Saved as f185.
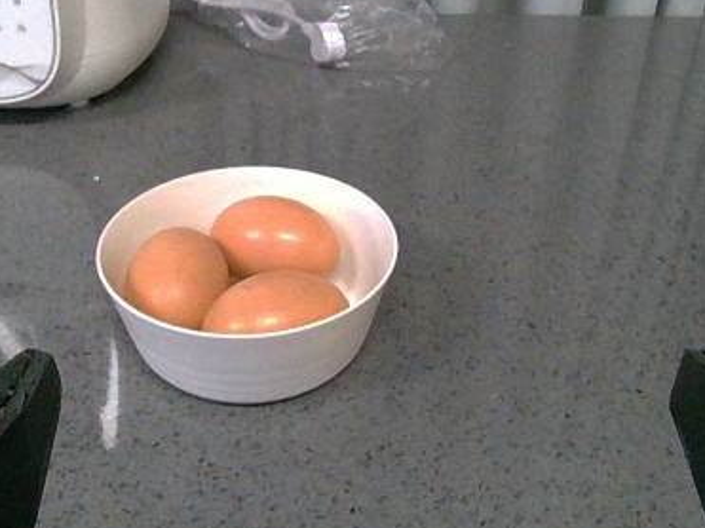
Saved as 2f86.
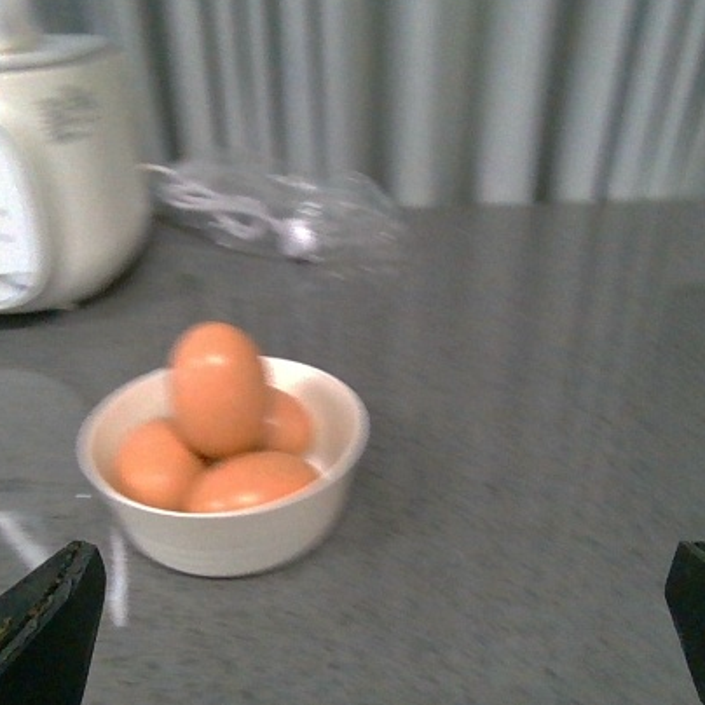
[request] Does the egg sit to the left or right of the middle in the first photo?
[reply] left
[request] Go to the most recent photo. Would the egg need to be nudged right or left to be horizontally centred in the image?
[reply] right
